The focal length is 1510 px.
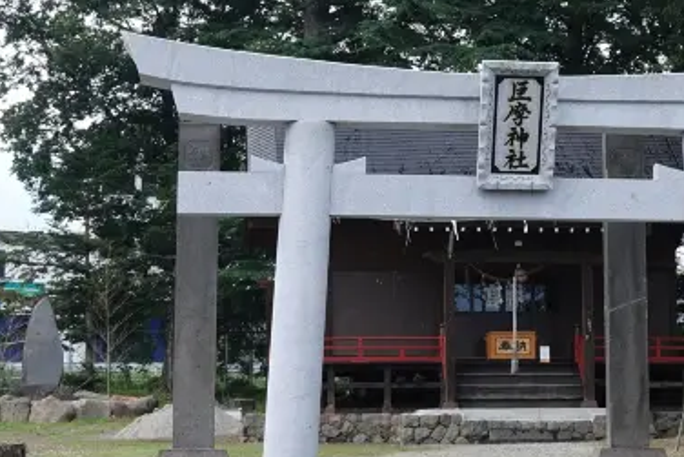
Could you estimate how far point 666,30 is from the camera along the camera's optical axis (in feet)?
89.3

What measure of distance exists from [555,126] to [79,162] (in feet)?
79.0

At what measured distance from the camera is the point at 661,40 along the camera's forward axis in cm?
2761

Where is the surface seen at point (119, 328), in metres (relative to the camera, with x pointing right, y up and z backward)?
(-4.58, -2.06, -32.09)

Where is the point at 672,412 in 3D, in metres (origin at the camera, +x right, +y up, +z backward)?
(5.58, -3.12, -25.30)

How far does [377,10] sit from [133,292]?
8.42m

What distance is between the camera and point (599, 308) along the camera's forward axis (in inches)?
1086

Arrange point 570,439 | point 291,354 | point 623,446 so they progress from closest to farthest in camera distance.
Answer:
1. point 291,354
2. point 623,446
3. point 570,439

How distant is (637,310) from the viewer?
14.5 m

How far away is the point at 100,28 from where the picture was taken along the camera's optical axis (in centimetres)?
3255

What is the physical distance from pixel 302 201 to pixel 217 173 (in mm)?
555

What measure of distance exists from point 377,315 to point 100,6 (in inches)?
386

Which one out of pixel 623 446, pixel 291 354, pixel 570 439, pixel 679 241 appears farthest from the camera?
pixel 679 241

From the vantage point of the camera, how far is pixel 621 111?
921 centimetres

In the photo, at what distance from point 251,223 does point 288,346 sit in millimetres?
18111

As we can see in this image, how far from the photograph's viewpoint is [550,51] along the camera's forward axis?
91.0 ft

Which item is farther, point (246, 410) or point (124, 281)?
point (124, 281)

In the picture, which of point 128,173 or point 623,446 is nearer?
point 623,446

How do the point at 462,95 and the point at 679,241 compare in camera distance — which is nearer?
the point at 462,95

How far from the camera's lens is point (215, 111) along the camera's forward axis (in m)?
9.14

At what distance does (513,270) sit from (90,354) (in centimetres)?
1113

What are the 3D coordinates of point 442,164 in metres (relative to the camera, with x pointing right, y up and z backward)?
(1.38, 0.87, -20.69)

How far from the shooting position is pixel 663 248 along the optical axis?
91.3ft
